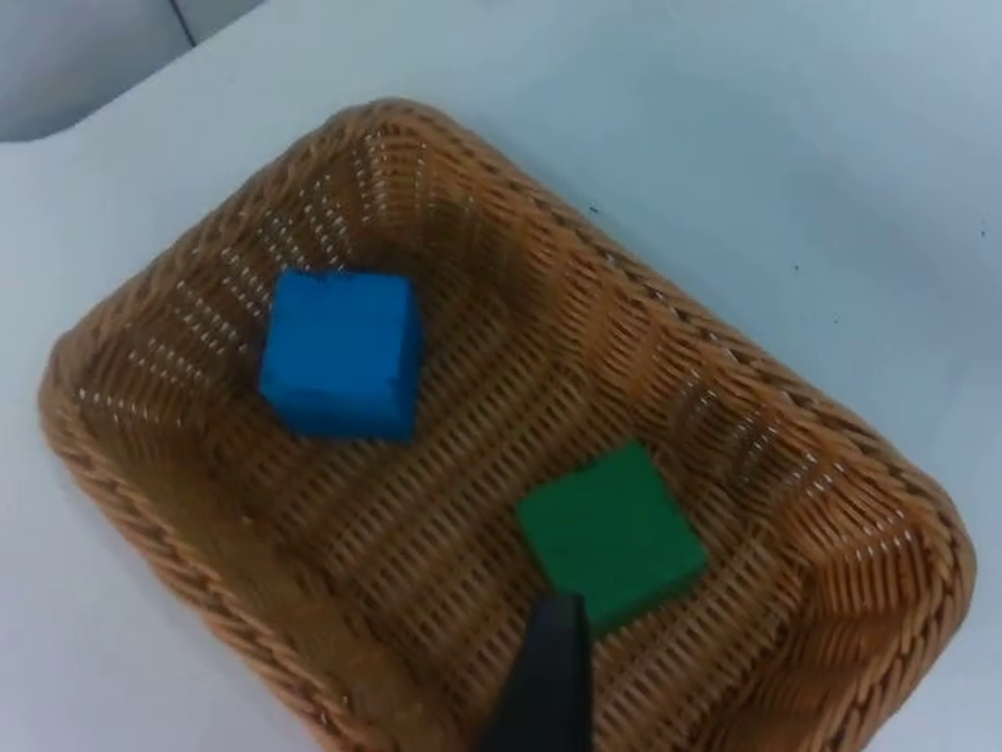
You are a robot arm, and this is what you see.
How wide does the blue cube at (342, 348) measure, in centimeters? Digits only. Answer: 5.9
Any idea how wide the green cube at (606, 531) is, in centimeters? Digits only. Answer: 4.9
